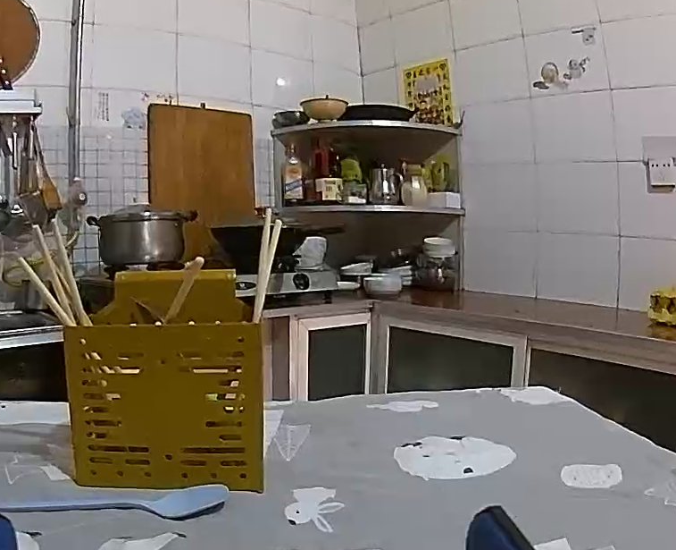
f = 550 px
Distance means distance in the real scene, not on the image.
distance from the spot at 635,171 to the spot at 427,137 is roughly 84 centimeters
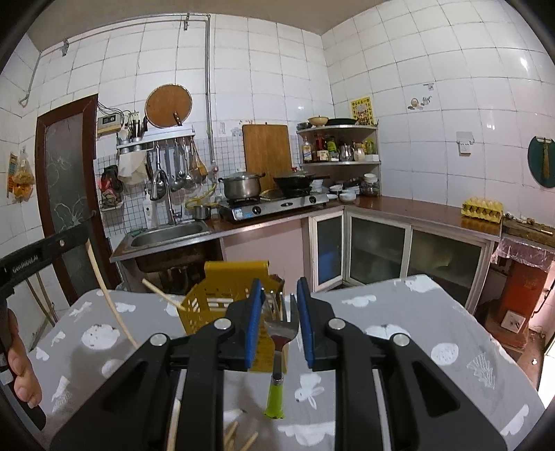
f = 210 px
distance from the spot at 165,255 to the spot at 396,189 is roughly 181 centimeters
